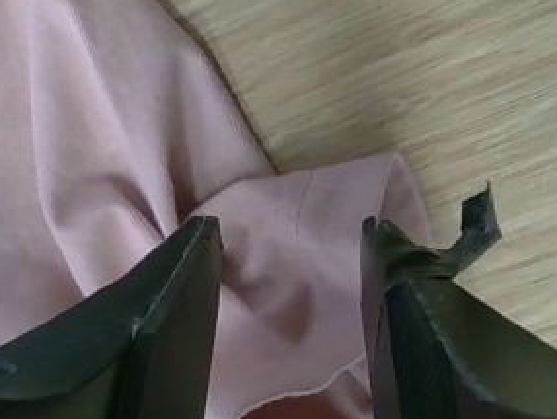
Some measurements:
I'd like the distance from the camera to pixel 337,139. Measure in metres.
0.187 metres.

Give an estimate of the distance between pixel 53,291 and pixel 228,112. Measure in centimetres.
6.5 centimetres.

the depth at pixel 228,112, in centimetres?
19.0 centimetres.

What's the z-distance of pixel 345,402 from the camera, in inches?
7.4 inches.

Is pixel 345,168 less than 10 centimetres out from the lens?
No.

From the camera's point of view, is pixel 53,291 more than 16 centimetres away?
Yes.

